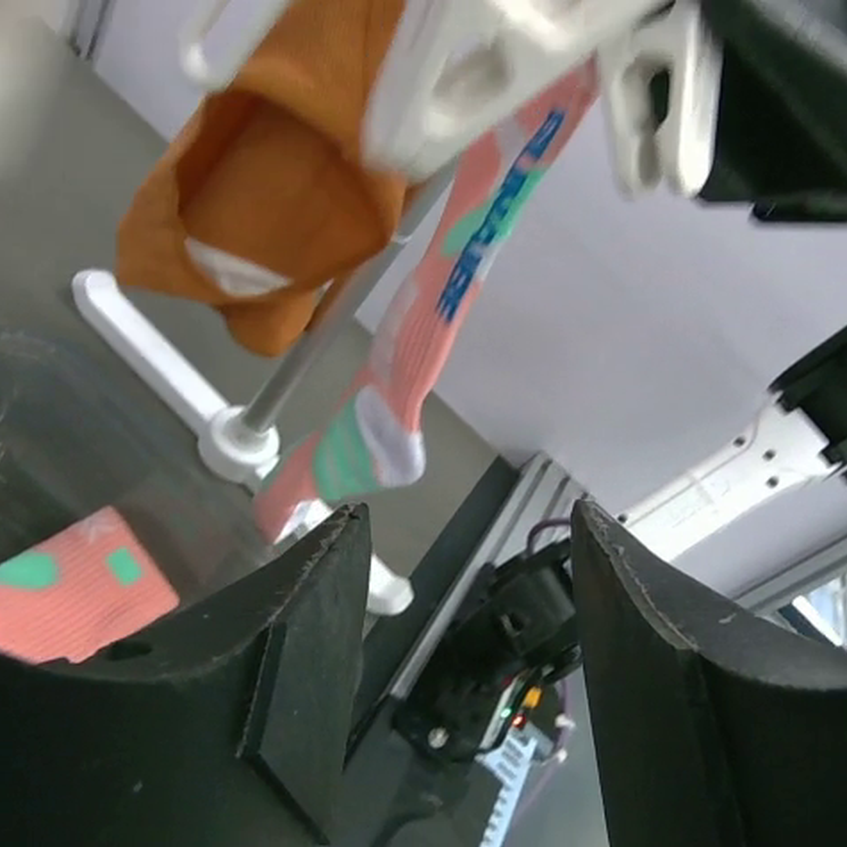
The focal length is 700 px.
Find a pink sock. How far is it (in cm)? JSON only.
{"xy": [357, 464], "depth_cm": 37.5}
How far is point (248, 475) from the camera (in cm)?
55.4
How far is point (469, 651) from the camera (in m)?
0.54
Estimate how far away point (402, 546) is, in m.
0.62
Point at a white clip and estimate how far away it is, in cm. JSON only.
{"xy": [671, 150], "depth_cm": 13.8}
